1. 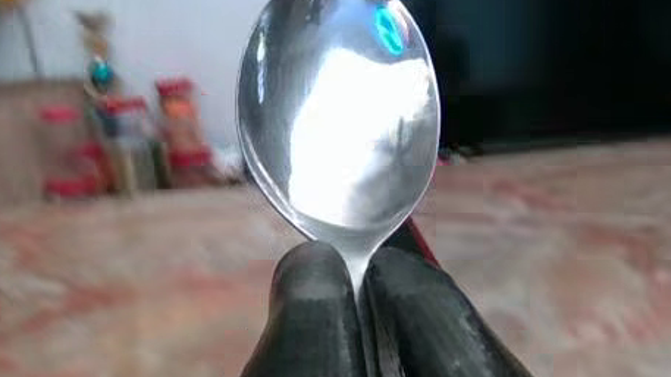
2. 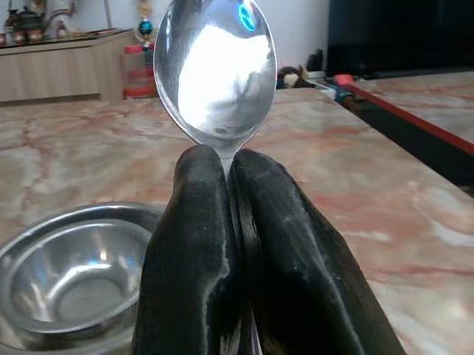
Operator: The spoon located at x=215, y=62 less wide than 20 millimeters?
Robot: no
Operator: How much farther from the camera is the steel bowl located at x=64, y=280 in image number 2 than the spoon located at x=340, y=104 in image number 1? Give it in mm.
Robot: 168 millimeters
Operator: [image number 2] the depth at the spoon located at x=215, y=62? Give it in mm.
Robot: 119 millimeters
